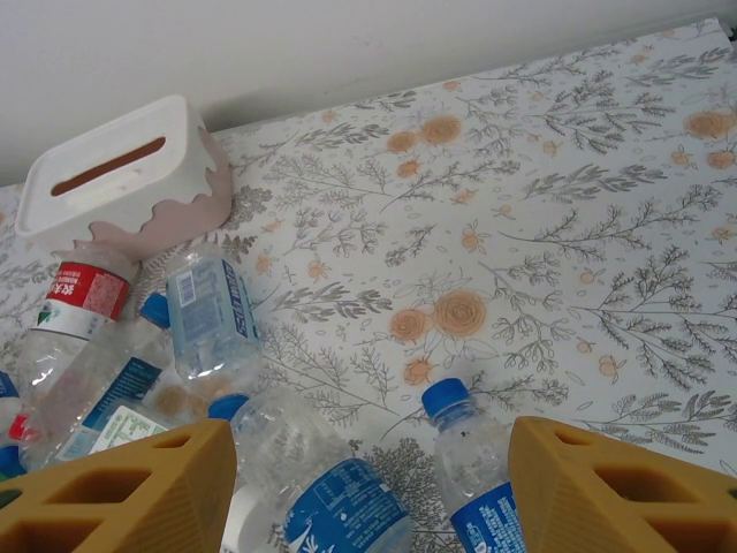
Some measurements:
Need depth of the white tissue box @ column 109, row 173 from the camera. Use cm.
43.7

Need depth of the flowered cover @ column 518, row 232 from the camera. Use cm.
36.9

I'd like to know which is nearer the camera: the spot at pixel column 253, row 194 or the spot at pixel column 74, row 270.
spot at pixel column 74, row 270

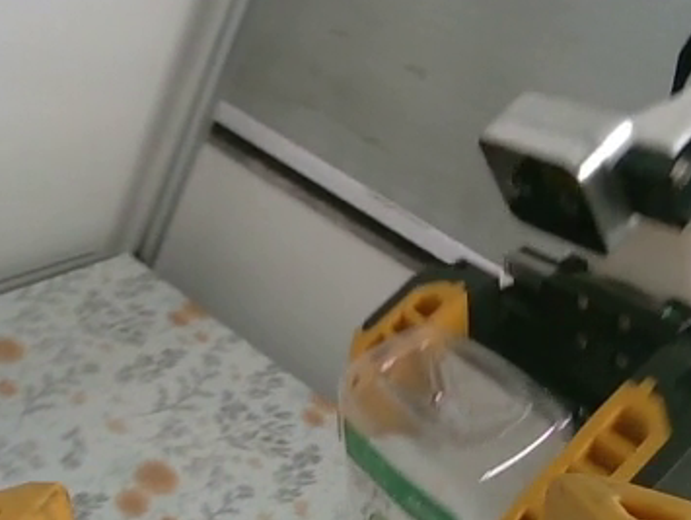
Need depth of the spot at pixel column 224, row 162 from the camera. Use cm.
103.2

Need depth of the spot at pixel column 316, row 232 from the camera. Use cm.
100.3

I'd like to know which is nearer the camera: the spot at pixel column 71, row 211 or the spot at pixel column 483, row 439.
spot at pixel column 483, row 439

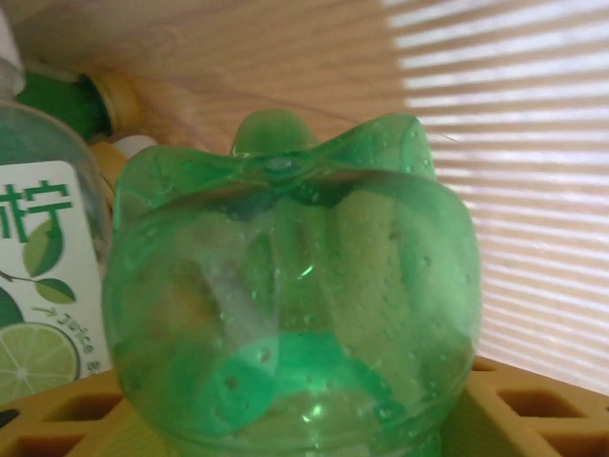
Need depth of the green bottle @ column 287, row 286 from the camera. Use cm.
6.3

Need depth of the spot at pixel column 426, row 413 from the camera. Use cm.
6.2

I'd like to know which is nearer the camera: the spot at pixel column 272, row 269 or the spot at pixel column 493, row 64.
spot at pixel column 272, row 269

